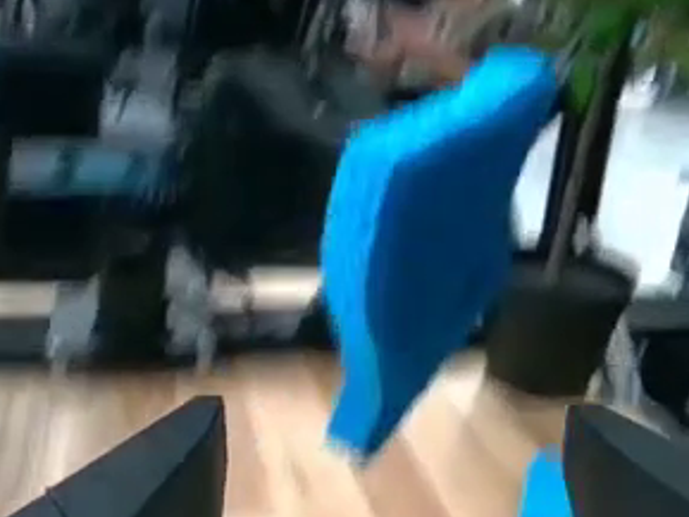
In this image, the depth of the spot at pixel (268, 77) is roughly 0.23m.
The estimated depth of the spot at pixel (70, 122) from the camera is 0.21m.
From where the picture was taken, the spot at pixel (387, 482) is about 0.48m away.
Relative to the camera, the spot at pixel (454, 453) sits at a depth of 0.52m.
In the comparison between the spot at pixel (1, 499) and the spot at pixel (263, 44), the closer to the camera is the spot at pixel (263, 44).
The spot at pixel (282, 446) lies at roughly 0.52m from the camera.
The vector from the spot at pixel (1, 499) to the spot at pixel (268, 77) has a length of 0.34m.
